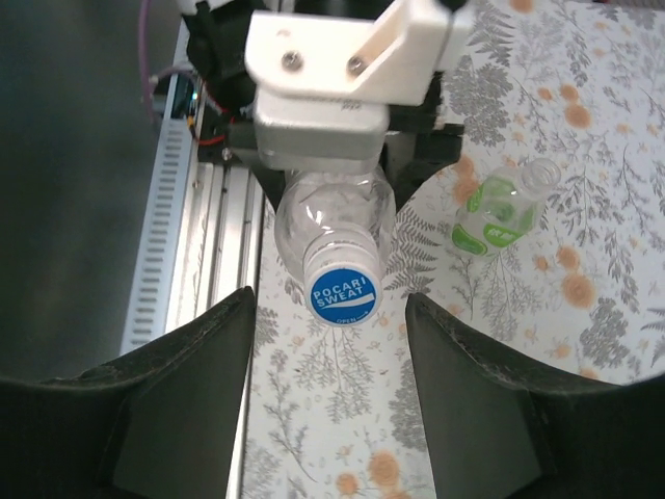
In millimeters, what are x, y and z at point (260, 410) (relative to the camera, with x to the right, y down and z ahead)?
(-75, 163, 408)

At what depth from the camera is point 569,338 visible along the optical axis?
467mm

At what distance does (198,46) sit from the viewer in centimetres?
40.3

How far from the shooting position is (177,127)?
50.6 centimetres

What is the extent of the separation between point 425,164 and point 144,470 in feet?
0.55

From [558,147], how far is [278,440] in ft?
1.68

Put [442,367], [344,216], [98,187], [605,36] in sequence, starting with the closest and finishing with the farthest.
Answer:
[442,367]
[344,216]
[98,187]
[605,36]

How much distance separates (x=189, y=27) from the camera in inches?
15.38

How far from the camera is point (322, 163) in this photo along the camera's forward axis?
13.9cm

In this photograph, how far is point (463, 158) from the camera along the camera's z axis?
0.53 meters

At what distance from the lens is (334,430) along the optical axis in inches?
16.10

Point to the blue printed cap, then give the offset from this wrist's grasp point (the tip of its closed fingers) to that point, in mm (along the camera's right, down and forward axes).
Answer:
(343, 292), offset (5, -3, 2)

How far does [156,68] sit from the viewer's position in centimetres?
53.4

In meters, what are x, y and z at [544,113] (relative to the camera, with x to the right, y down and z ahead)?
(0.298, -0.190, 0.575)

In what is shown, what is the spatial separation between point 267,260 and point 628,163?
509mm

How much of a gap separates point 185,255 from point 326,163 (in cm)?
35.6

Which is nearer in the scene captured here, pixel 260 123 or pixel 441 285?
pixel 260 123

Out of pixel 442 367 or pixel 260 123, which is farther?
pixel 260 123
